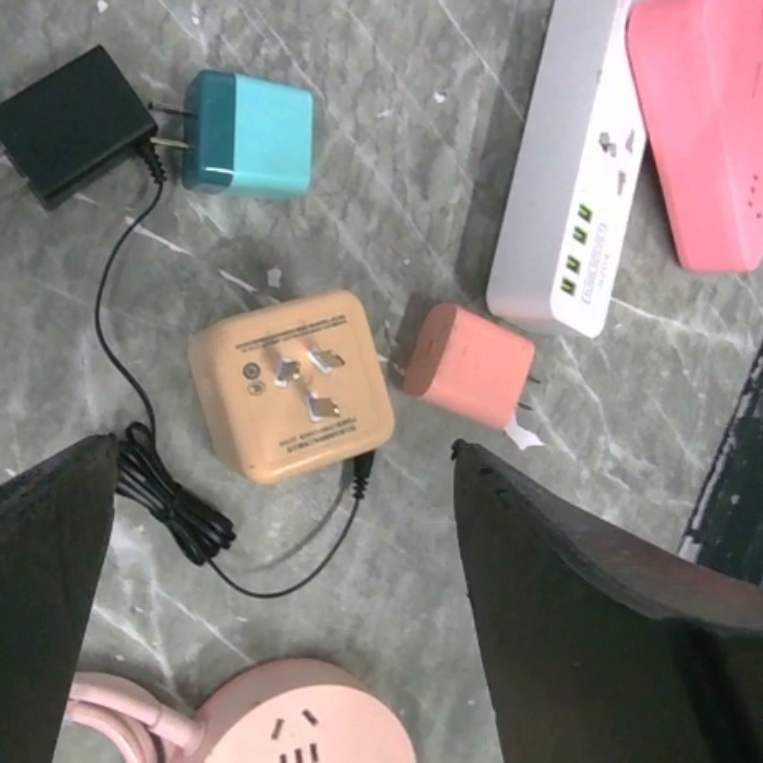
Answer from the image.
If the image were flipped horizontally, which would be further left, the teal adapter @ column 249, row 131 or the black plug? the teal adapter
With x counting up from the image's left edge, would assigning the black plug's x to the teal adapter @ column 249, row 131 by mistake give an x that is too small or too large? too small
With image rows numbered from the top starting at zero, is the row number of the tan cube adapter @ column 290, row 386 smaller than that of the black plug? no
